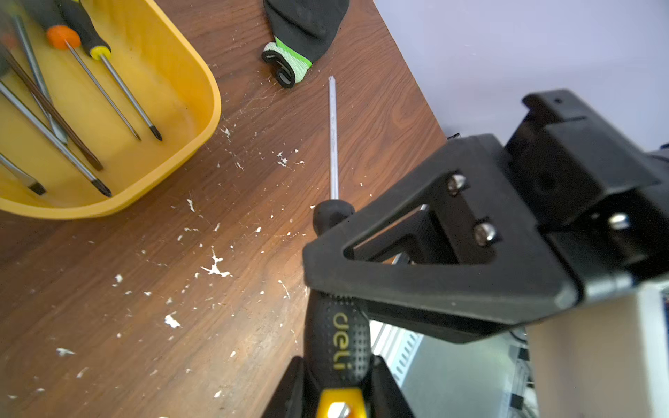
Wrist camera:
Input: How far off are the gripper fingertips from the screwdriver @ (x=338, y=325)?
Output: about 2.2 cm
